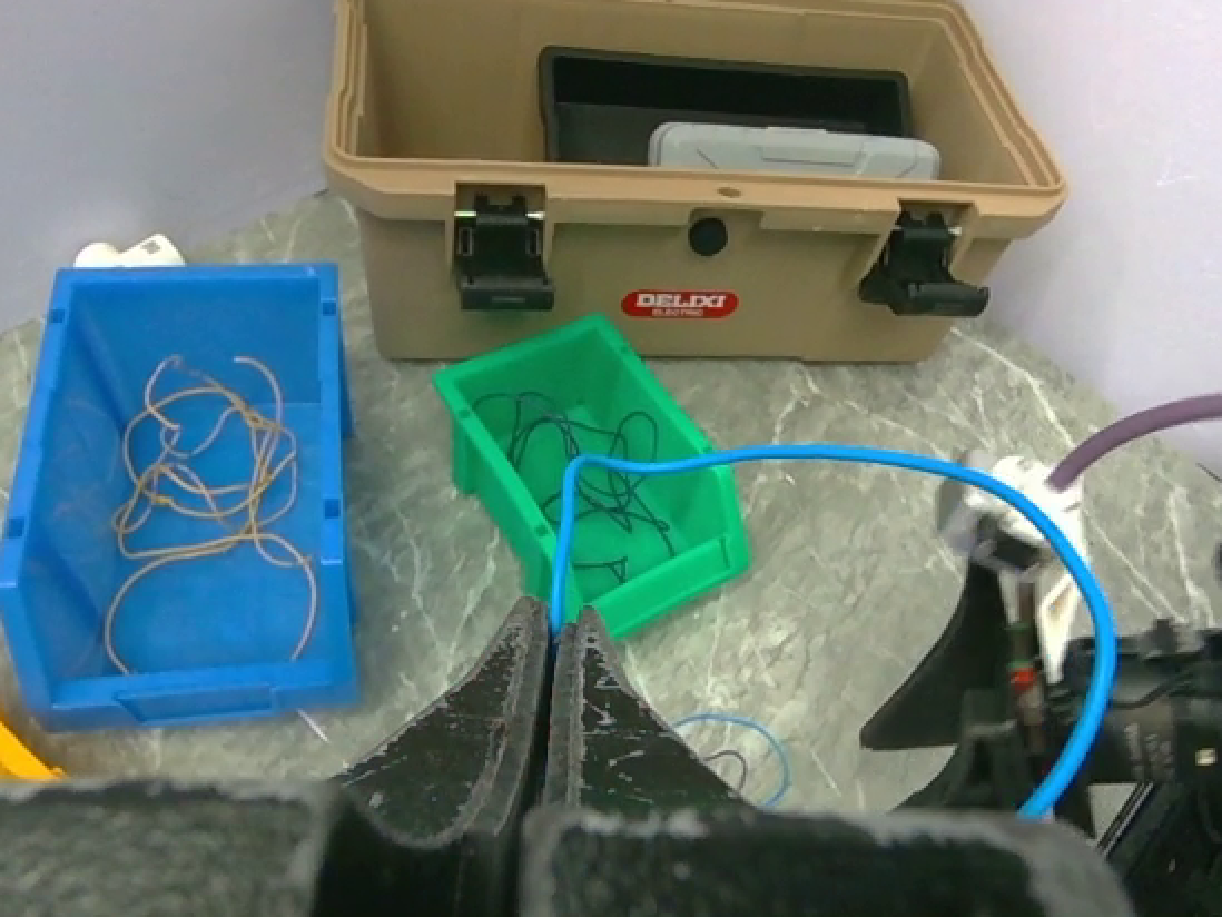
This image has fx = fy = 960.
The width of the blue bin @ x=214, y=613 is 15.2 centimetres.
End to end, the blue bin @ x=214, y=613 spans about 25.0 centimetres.
